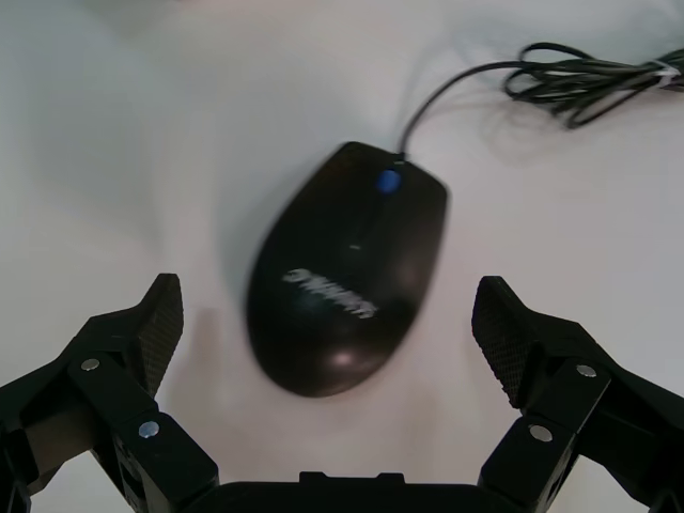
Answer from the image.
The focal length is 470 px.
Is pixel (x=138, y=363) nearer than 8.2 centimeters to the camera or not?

Nope

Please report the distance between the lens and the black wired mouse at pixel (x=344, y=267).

16.3 centimeters

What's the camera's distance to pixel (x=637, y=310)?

21.1 centimeters

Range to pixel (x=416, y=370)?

18.5 centimeters

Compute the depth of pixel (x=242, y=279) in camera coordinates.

18.7 centimeters

